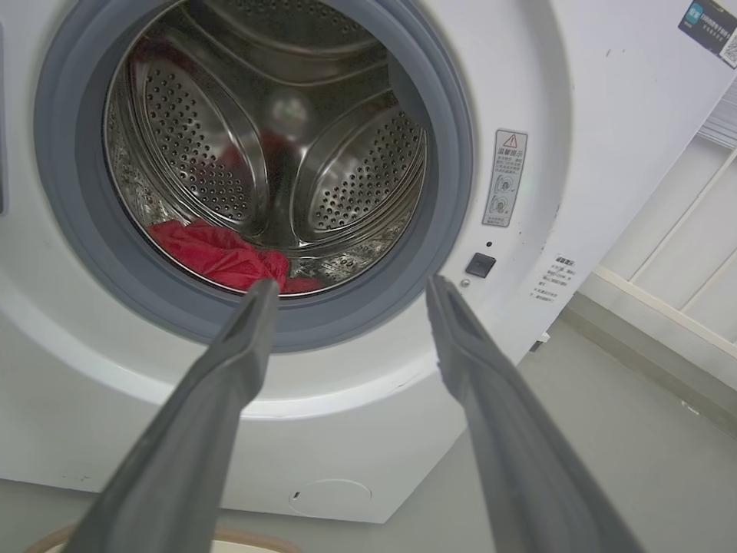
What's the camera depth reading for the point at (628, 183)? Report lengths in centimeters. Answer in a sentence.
The picture puts the point at (628, 183) at a depth of 30.9 cm.
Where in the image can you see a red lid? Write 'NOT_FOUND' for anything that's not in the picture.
NOT_FOUND
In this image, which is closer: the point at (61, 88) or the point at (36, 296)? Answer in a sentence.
For the point at (61, 88) versus the point at (36, 296), closer to the camera is the point at (61, 88).
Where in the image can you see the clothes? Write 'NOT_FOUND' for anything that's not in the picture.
(216, 254)
